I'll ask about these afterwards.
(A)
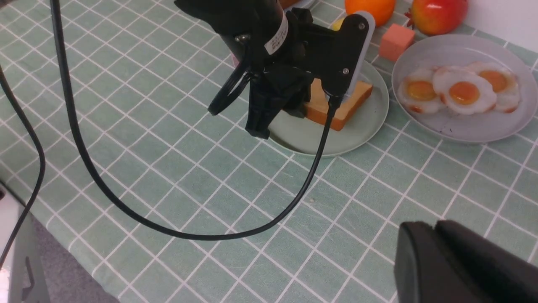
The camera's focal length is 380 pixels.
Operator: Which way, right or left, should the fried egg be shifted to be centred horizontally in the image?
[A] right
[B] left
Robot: B
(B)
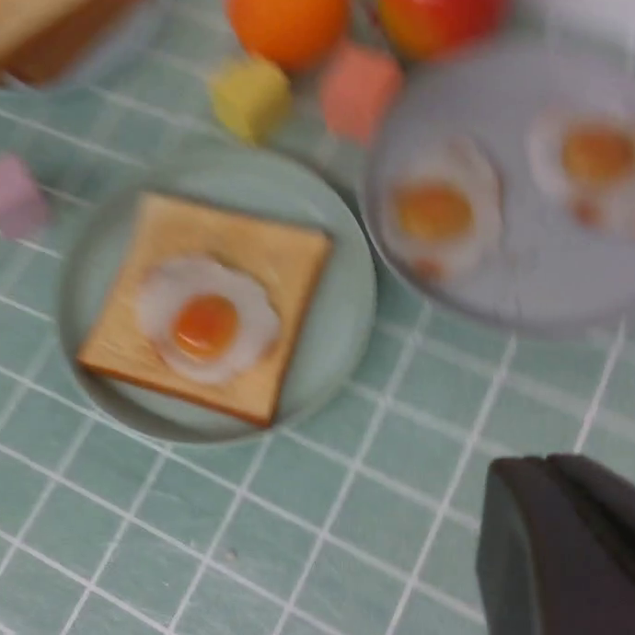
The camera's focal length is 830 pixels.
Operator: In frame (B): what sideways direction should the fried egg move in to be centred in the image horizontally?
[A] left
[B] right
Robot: B
